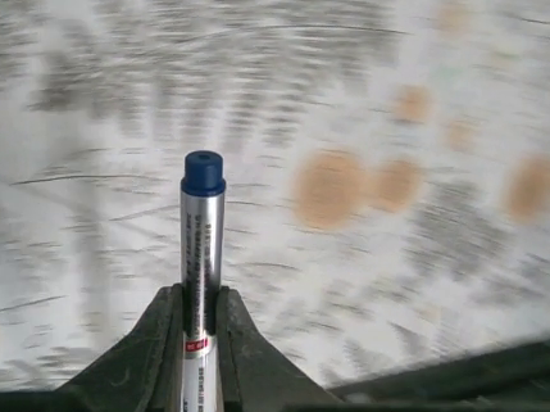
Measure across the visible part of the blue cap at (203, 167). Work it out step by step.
Physical size ≈ 1.0 cm
Opposite edges: (203, 150), (203, 197)
Apparent size = 197 - 150 = 47 px
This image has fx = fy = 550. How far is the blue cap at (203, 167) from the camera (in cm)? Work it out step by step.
Distance = focal length · physical size / apparent size = 550 · 1.0 / 47 = 11.7 cm
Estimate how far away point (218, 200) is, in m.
0.122
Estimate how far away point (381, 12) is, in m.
0.237
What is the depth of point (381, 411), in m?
0.034
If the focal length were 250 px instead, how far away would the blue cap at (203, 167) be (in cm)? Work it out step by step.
Distance = focal length · physical size / apparent size = 250 · 1.0 / 47 = 5.3 cm
